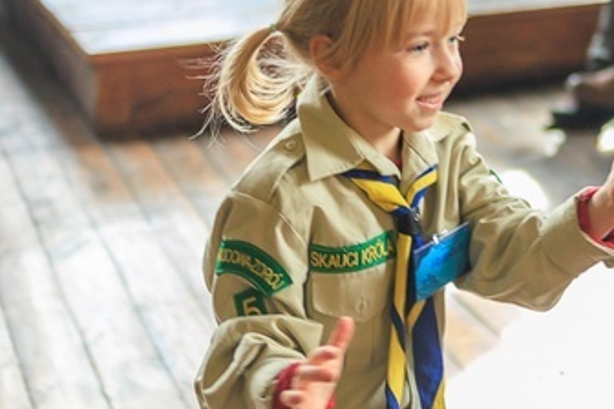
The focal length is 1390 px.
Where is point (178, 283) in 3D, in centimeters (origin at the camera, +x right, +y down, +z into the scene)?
(-26, 16, 285)

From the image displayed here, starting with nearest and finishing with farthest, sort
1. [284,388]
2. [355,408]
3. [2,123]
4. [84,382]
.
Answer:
[284,388]
[355,408]
[84,382]
[2,123]

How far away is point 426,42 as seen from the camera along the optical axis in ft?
4.25

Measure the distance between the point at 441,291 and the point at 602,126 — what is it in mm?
2417

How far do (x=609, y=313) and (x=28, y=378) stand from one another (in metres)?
1.10

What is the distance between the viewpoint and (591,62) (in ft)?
12.3

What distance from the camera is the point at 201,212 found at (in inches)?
126

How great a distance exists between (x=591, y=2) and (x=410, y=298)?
3000mm

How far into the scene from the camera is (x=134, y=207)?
10.6ft

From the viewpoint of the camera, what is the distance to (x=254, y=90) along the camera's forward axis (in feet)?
4.73

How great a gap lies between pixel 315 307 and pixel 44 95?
283 cm

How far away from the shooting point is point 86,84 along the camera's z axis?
12.4 ft

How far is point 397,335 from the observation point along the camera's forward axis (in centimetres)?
136

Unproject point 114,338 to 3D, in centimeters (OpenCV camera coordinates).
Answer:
(-35, 25, 263)

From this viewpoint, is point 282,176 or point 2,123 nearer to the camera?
point 282,176

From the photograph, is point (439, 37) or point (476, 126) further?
point (476, 126)

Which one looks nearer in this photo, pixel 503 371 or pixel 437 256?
pixel 437 256

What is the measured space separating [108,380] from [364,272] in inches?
48.8

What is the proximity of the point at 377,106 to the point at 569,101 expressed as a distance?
2486 mm

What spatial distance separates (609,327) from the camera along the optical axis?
266 cm

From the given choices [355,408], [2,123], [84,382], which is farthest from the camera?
[2,123]

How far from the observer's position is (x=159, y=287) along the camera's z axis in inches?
112

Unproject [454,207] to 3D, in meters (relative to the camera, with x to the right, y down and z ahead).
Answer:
(0.15, 0.00, 1.45)
